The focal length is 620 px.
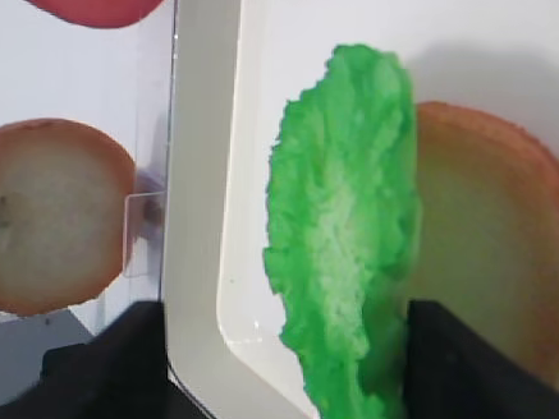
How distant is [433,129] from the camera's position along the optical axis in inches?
6.31

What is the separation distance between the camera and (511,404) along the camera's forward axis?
8.0 cm

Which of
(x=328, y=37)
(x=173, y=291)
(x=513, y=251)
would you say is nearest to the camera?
(x=513, y=251)

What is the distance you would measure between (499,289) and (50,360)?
1.260 feet

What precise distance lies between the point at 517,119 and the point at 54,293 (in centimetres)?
22.6

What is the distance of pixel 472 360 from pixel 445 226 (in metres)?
0.071

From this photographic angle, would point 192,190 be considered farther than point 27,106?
No

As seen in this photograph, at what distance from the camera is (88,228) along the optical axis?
0.987 feet

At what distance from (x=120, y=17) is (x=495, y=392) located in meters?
0.215

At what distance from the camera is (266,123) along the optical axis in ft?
0.806

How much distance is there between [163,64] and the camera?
12.28 inches

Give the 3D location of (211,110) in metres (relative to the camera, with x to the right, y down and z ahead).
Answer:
(-0.028, -0.041, 0.257)

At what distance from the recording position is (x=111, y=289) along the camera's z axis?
38.7 cm

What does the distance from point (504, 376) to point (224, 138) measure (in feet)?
0.628

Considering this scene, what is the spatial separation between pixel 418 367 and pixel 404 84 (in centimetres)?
5.3

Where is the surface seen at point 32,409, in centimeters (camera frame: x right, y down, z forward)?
(-3.1, 2.6, 8.0)

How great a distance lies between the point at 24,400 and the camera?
8.4cm

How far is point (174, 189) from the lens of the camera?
26.0 cm

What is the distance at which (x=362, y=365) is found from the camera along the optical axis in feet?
0.394

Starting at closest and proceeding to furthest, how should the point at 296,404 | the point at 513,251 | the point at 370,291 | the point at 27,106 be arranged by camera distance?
the point at 370,291, the point at 513,251, the point at 296,404, the point at 27,106

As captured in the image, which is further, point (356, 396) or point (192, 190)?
point (192, 190)

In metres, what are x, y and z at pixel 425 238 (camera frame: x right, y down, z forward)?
(0.039, 0.008, 0.165)

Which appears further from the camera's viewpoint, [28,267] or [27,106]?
[27,106]
